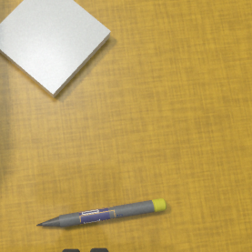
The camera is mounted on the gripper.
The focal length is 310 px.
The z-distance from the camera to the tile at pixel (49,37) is 24.5 centimeters.
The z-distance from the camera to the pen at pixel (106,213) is 22.0 centimeters.
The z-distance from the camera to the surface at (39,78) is 23.6 centimeters.
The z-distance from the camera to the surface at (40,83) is 23.5 centimeters.
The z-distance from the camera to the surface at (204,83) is 26.8 centimeters.
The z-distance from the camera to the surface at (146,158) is 24.5 centimeters.
